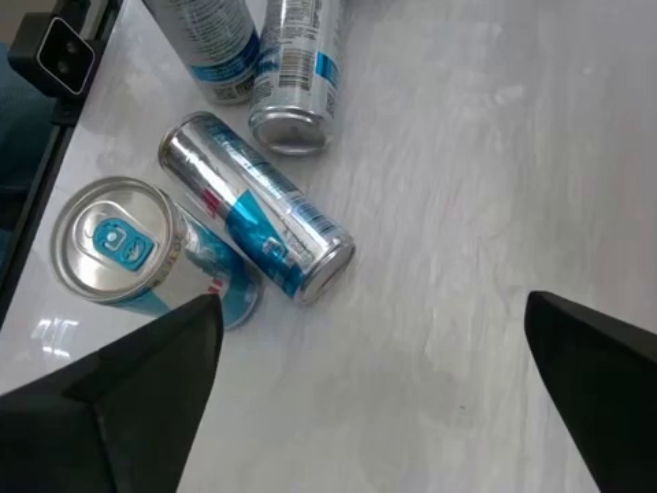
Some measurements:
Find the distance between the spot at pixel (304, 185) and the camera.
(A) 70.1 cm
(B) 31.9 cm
B
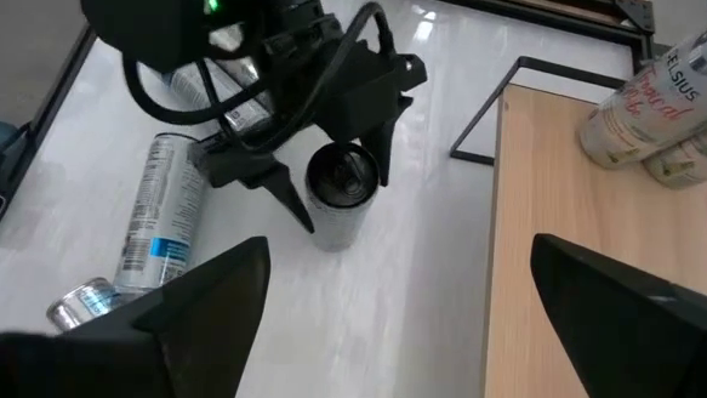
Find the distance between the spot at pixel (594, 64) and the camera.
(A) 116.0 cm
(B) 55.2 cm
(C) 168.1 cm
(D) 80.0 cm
B
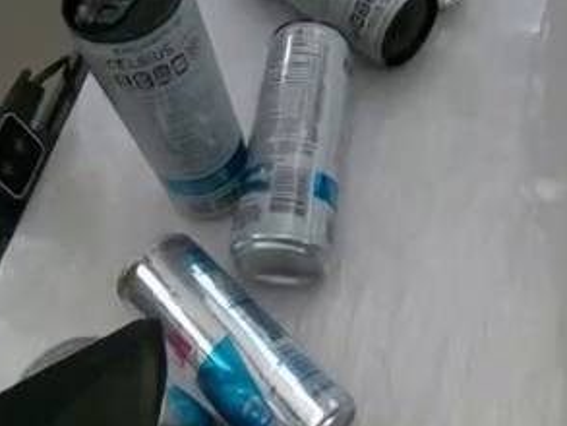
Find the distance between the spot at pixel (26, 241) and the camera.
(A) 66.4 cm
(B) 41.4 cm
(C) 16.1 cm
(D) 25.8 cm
B
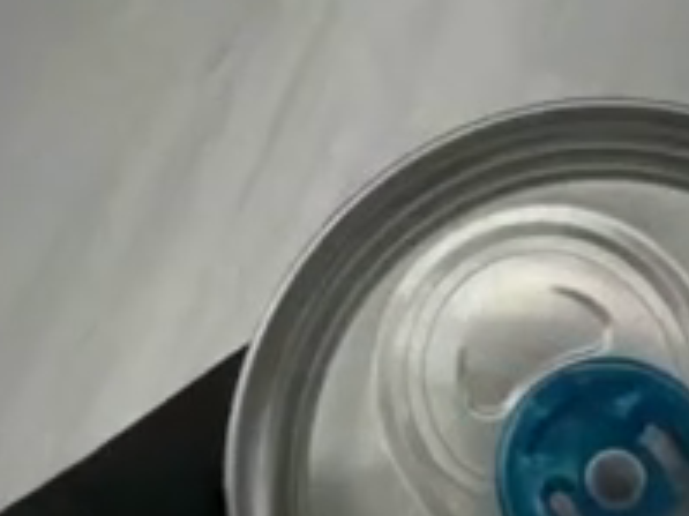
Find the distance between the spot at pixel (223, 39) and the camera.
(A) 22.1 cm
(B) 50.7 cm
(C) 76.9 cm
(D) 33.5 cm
A
